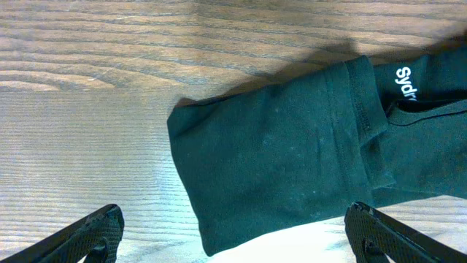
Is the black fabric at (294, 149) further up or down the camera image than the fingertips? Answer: Up.
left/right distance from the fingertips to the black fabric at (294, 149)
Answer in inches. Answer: Right 2.2 inches.
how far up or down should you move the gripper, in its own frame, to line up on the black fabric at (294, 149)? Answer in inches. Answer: Down 1.5 inches.
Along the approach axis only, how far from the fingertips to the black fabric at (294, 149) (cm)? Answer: 11.9 centimetres.
